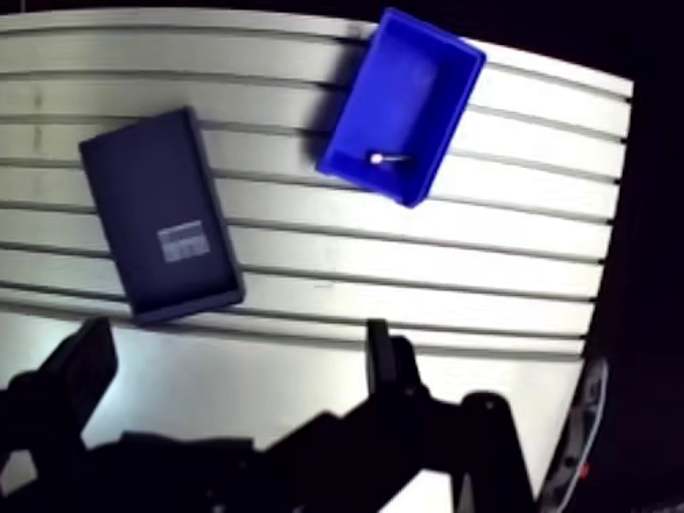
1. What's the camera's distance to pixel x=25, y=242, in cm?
Approximately 53.3 centimetres.
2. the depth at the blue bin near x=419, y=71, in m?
Approximately 0.514 metres.
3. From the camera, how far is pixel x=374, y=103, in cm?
Approximately 52.0 centimetres.
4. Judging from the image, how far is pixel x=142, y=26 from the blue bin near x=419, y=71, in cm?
Approximately 29.5 centimetres.
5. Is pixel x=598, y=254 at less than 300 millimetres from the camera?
No.
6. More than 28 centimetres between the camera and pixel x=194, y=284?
Yes.
